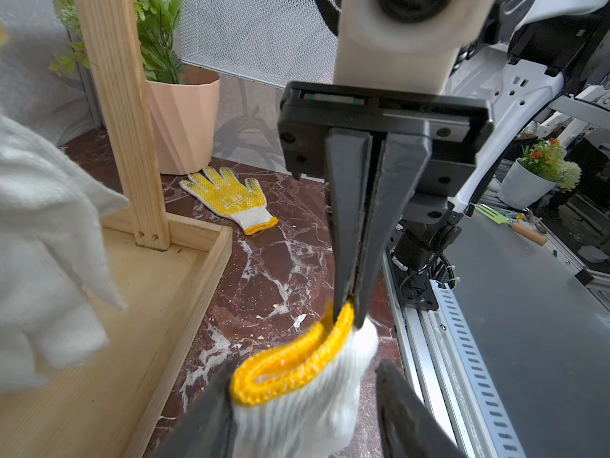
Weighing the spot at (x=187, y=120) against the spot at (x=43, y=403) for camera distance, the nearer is the spot at (x=43, y=403).
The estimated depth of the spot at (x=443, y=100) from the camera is 5in.
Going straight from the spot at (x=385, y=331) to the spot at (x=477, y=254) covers 14in.
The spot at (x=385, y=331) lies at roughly 16in from the camera.
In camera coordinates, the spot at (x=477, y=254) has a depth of 23in.
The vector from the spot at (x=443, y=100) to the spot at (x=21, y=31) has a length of 30in.
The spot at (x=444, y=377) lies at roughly 14in from the camera.
